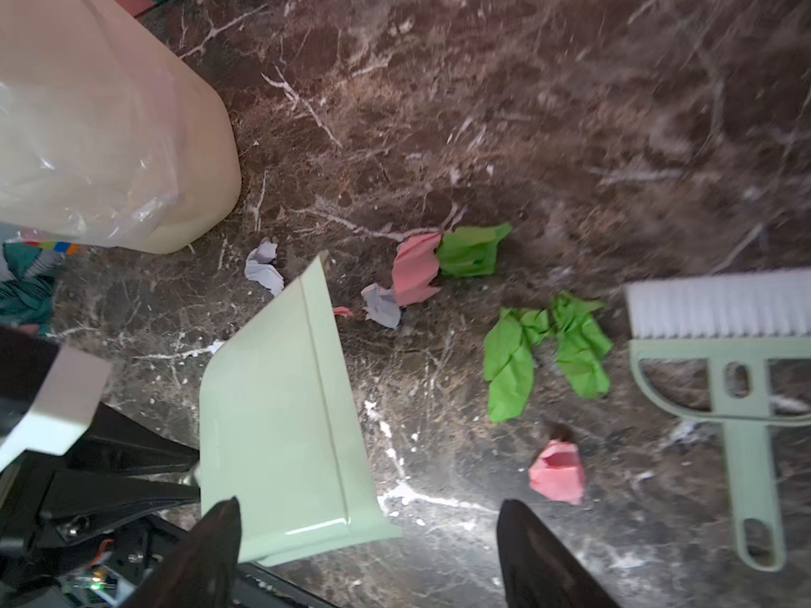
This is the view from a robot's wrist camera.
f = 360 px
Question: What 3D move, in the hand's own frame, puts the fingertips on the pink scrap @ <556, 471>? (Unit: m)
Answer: 0.136 m to the right, then 0.118 m down, then 0.115 m forward

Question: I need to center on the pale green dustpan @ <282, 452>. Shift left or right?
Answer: left

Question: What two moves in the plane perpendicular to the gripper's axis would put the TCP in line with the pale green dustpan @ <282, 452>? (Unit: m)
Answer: 0.035 m to the left, then 0.034 m down

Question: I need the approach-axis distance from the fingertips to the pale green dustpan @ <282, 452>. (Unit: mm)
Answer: 55 mm

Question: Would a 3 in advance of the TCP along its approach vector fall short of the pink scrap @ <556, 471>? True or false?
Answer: true

